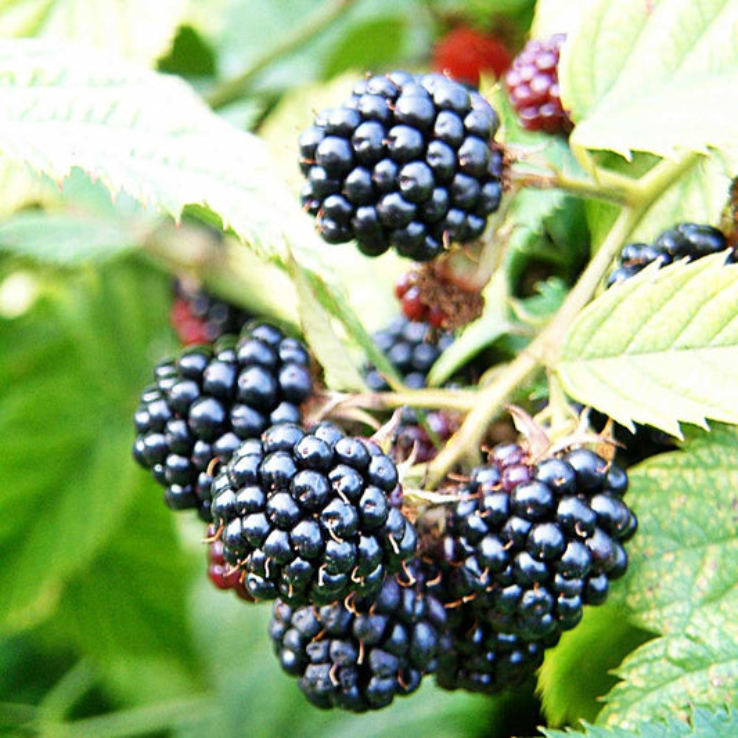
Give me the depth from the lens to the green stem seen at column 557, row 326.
17.8 centimeters
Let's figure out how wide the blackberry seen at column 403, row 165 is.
2.1 centimeters
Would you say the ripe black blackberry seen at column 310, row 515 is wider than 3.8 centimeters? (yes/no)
no
